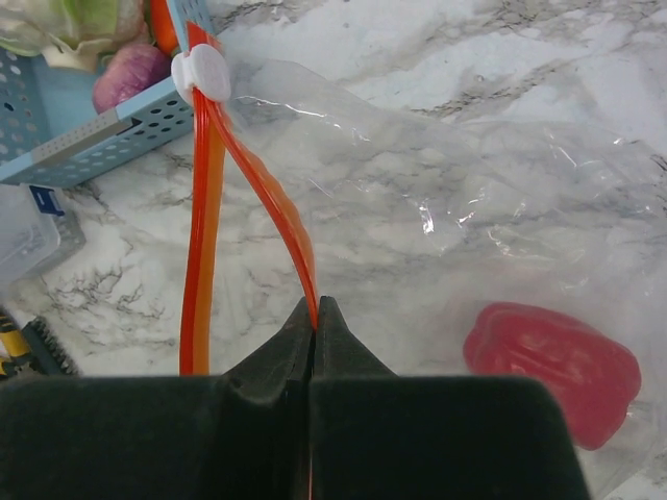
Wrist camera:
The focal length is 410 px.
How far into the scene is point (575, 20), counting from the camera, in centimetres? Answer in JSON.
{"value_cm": 28.6}
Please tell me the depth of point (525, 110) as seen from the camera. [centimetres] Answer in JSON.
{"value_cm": 29.3}
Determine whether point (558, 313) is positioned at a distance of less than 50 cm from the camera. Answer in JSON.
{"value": true}
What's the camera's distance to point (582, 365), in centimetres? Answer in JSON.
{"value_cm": 22.0}
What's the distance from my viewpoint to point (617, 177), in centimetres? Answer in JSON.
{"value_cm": 27.8}
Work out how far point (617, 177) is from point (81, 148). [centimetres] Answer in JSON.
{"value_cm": 38.2}
